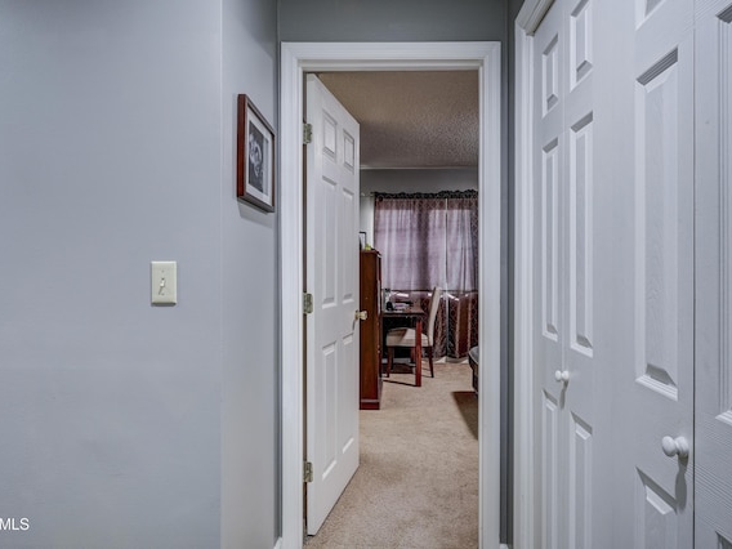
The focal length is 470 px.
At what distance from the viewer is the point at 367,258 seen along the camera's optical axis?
3979 millimetres

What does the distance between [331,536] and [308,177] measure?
1.62 m

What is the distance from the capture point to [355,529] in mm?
2185

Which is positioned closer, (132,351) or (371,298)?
(132,351)

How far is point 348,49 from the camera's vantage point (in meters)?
1.92

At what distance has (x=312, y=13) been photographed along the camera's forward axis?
194 centimetres

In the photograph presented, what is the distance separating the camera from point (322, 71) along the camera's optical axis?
6.58 feet

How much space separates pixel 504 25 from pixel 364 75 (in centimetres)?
152

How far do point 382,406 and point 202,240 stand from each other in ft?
10.4

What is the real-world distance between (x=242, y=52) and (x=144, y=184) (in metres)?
0.54

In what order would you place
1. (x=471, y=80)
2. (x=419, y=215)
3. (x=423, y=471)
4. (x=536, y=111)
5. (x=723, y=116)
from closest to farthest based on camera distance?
(x=723, y=116)
(x=536, y=111)
(x=423, y=471)
(x=471, y=80)
(x=419, y=215)

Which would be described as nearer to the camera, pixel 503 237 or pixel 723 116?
pixel 723 116

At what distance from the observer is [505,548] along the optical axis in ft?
6.17

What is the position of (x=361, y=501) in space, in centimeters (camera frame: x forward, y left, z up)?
(243, 2, -118)

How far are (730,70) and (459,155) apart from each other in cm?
508

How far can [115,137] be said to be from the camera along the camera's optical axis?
137 centimetres

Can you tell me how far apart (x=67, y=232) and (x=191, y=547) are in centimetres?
97

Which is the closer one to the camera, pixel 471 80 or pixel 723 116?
pixel 723 116

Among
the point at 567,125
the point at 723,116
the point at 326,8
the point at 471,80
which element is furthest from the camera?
the point at 471,80

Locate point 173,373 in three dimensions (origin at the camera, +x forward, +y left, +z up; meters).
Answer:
(1.36, 0.55, -0.28)

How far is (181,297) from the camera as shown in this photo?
135 centimetres

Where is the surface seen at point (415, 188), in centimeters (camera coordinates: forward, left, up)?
(645, -68, 118)

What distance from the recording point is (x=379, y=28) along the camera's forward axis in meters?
1.93
